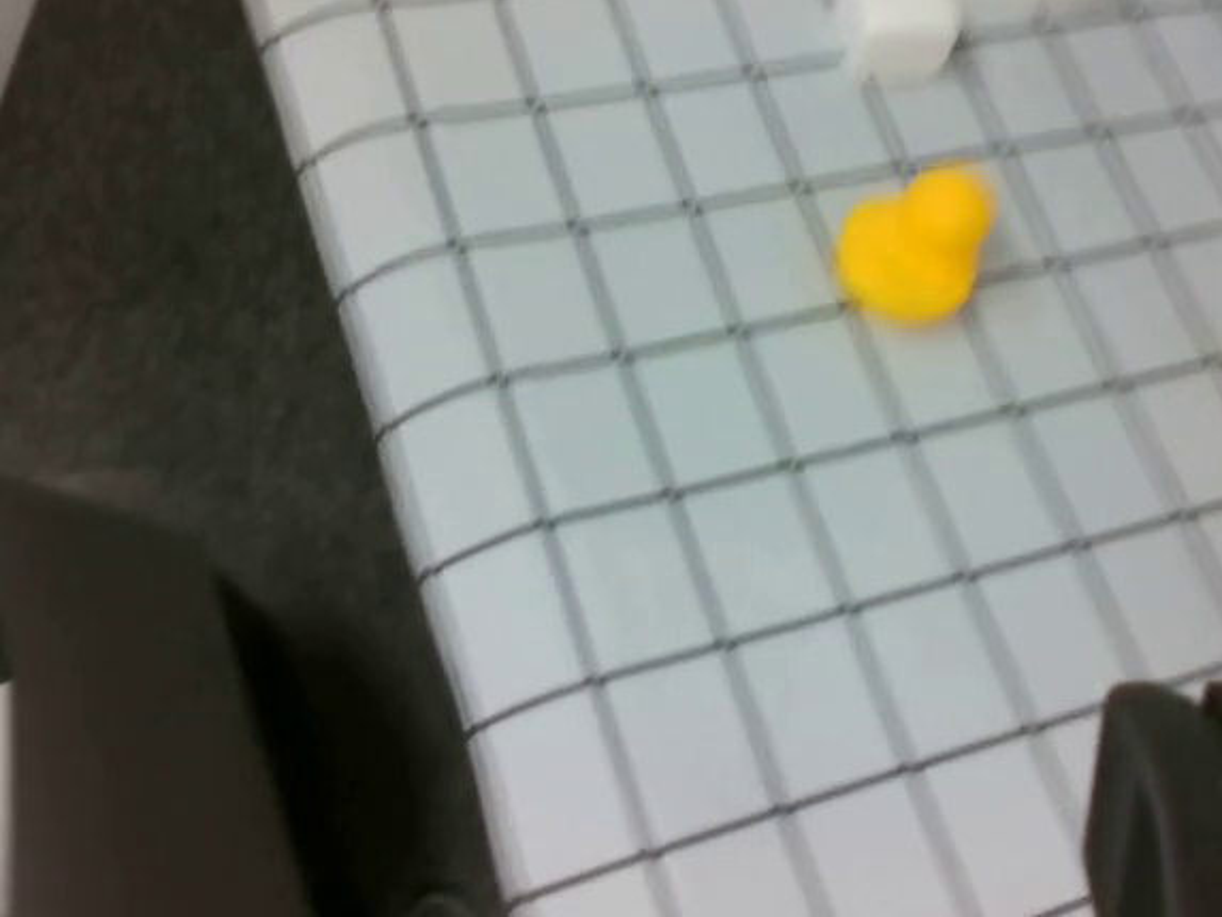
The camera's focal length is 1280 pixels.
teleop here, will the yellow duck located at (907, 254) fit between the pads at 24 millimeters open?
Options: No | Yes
No
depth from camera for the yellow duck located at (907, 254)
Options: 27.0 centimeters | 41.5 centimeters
41.5 centimeters
